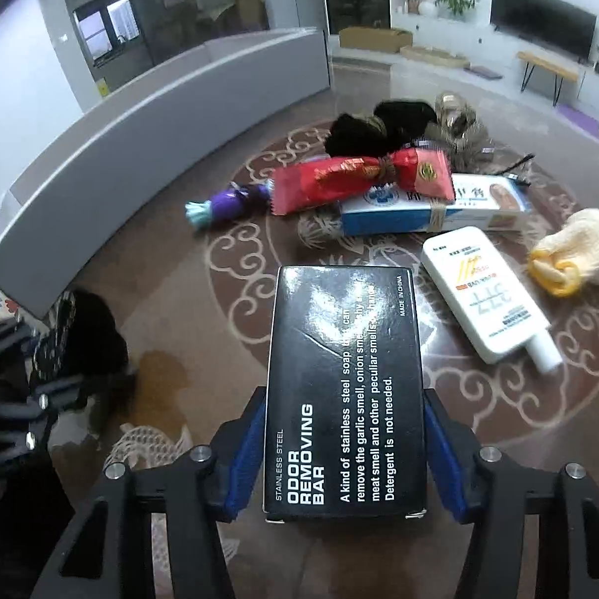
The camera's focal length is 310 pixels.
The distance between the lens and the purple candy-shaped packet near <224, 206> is 8.5 inches.
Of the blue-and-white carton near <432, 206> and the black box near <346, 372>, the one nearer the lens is the black box.
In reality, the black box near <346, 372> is 2.3 inches wide.
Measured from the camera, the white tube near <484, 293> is 6.4 inches away.
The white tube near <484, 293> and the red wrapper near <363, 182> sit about 3.9 inches from each other.
